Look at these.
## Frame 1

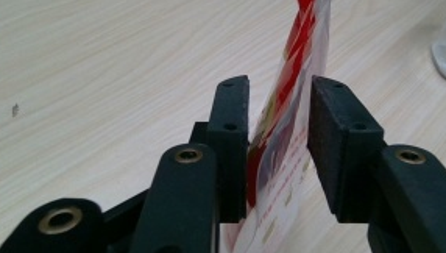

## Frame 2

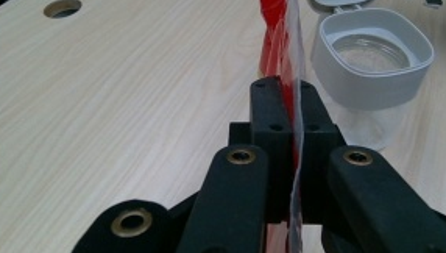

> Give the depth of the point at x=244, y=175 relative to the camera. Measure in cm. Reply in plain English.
The point at x=244, y=175 lies at roughly 7.1 cm from the camera.
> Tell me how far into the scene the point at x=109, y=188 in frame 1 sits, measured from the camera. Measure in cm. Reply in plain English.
Measured from the camera, the point at x=109, y=188 in frame 1 is 28.6 cm away.
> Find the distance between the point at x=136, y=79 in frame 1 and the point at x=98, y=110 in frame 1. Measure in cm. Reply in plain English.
Between the point at x=136, y=79 in frame 1 and the point at x=98, y=110 in frame 1, the distance is 5.0 cm.
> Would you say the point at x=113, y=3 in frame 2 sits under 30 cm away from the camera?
nope
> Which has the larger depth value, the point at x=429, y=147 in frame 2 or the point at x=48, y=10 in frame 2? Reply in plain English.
Looking at the point at x=429, y=147 in frame 2 and the point at x=48, y=10 in frame 2, the one further back is the point at x=48, y=10 in frame 2.
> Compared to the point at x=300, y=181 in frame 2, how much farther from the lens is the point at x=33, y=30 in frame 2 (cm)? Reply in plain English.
Seen from the camera, the point at x=33, y=30 in frame 2 lies further off than the point at x=300, y=181 in frame 2 by about 35.6 cm.
